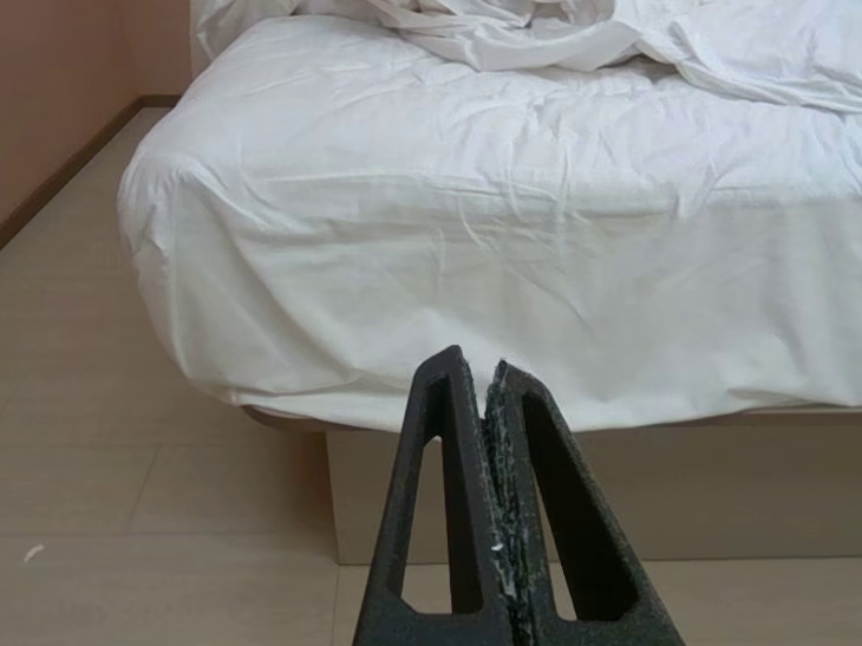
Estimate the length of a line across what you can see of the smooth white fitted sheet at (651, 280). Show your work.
True size ≈ 37.6 cm
Endpoints: (637, 424), (672, 74)
Apparent size = √((672 − 637)² + (424 − 74)²) = 352 px
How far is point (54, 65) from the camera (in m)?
2.023
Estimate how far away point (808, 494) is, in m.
0.948
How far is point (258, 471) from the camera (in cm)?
115.1
